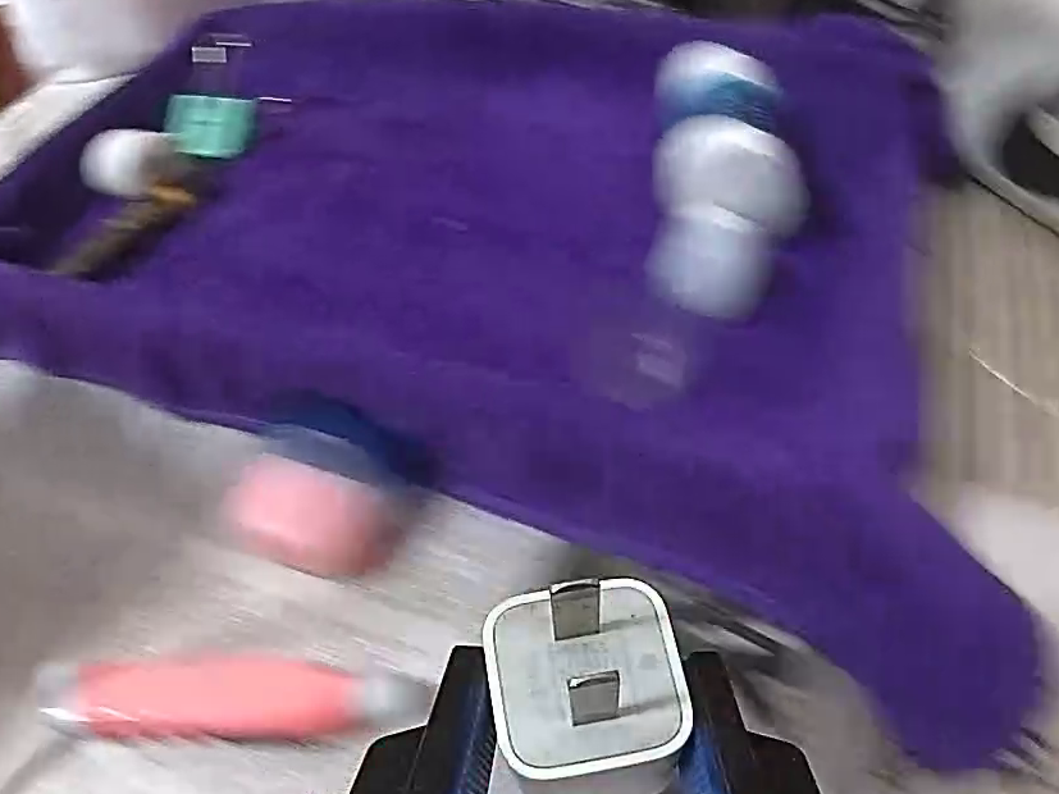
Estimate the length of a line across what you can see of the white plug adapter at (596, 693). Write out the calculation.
Actual size: about 2.6 cm
Endpoints: (493, 711), (684, 678)
Apparent size = sqrt((684 - 493)^2 + (711 - 678)^2) = 194 px
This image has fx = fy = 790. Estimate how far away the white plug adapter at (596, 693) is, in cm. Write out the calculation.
Depth = focal length * actual size / apparent size = 790 * 2.6 / 194 = 10.6 cm
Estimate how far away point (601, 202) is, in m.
0.247
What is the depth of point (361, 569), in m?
0.171
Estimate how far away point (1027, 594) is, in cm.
15.8
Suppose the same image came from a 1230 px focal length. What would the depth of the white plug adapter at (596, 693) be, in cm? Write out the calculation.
Depth = focal length * actual size / apparent size = 1230 * 2.6 / 194 = 16.5 cm
